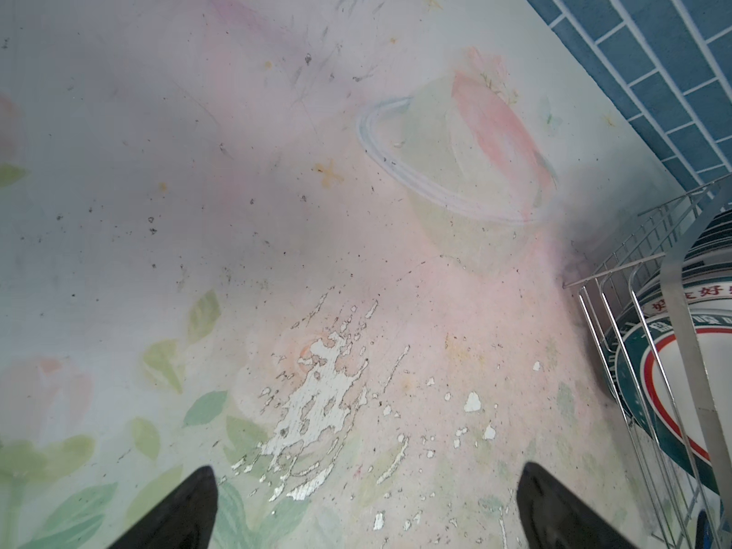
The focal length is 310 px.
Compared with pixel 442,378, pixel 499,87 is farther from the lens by nine centimetres.
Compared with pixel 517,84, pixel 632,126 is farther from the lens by sixteen centimetres.
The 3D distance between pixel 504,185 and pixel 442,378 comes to twenty-one centimetres.
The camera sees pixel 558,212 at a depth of thirty-eight centimetres.
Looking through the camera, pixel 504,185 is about thirty-four centimetres away.
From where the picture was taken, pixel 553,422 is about thirty-three centimetres away.
